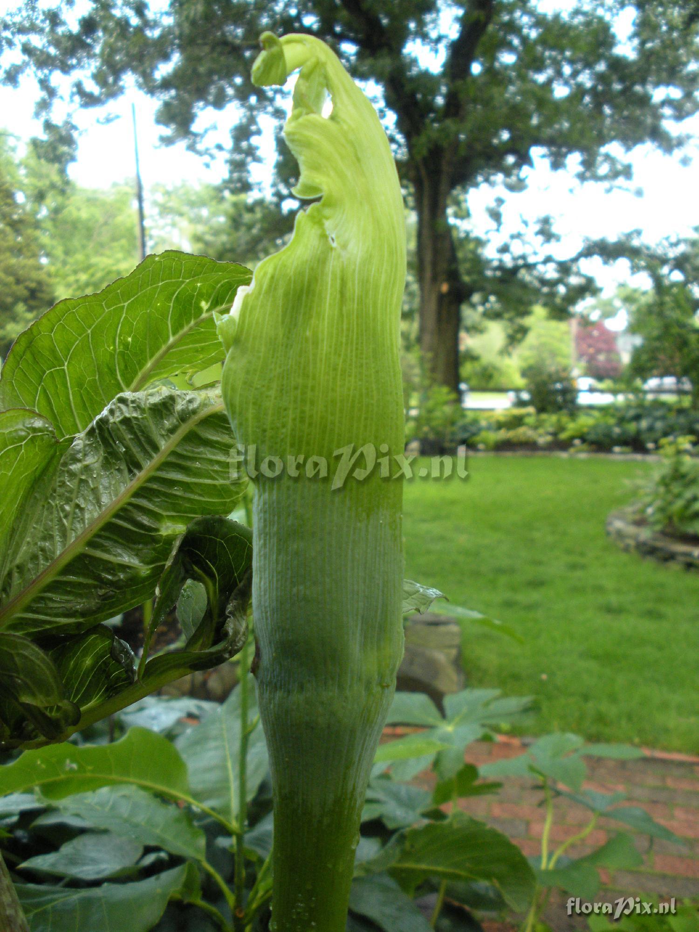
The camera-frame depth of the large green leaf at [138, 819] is 70.9 centimeters.
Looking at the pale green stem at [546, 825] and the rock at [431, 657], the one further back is the rock.
